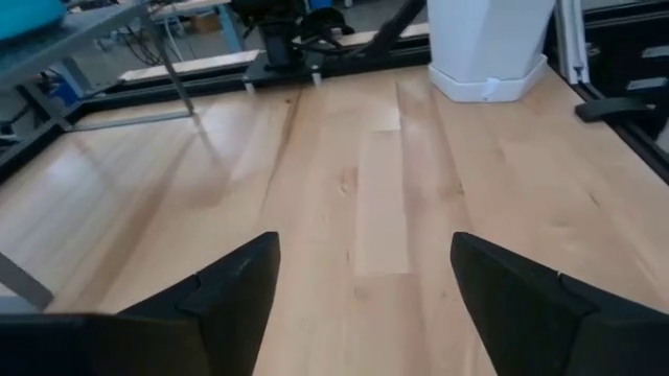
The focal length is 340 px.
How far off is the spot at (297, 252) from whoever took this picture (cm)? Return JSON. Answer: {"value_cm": 27.1}
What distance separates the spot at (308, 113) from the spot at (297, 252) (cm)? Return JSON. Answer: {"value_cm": 22.6}
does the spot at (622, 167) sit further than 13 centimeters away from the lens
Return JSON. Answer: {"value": true}
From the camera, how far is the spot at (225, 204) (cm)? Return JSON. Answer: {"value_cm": 33.2}
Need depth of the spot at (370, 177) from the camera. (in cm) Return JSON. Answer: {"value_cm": 32.5}
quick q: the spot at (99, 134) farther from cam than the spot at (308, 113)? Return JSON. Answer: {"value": true}
